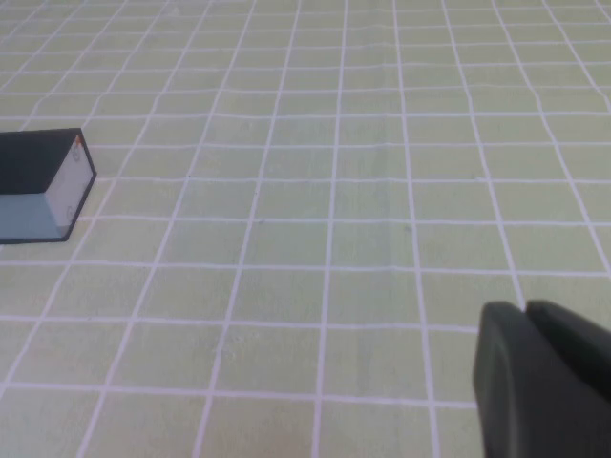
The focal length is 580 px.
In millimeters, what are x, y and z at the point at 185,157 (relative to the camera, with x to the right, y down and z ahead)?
(-83, -59, 409)

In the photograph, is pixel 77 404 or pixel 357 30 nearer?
pixel 77 404

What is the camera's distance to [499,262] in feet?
1.024

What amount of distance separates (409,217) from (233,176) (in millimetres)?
122

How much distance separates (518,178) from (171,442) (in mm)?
258

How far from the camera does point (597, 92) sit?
0.443m

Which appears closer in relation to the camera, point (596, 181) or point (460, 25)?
point (596, 181)

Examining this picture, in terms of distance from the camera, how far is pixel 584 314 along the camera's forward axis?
282 mm

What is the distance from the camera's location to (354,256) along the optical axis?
0.323m

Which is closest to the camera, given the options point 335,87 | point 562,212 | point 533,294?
point 533,294

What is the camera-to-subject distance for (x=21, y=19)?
0.633 meters

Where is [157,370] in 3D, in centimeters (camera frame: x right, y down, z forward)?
(-6.9, 6.1, 27.4)

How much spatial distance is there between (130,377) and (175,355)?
0.073ft

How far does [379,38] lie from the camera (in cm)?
54.6

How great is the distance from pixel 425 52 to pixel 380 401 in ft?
1.189

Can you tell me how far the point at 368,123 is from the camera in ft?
1.413

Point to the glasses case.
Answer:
[43, 186]

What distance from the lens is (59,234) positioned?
341 mm
